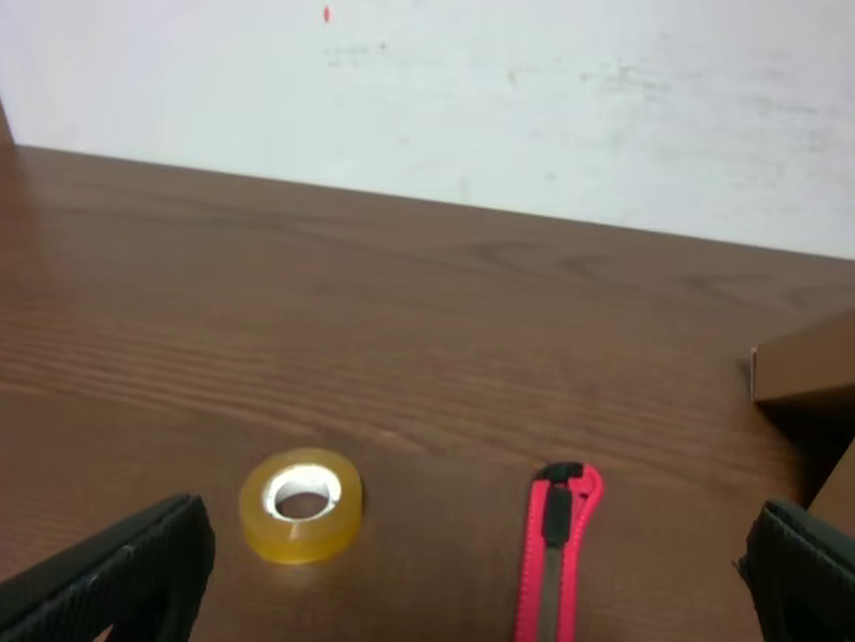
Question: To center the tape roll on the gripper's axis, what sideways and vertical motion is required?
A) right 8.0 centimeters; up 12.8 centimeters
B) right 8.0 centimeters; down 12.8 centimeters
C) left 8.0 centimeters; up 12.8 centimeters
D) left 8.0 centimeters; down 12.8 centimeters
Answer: D)

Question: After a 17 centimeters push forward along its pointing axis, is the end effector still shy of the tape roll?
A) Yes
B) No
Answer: B)

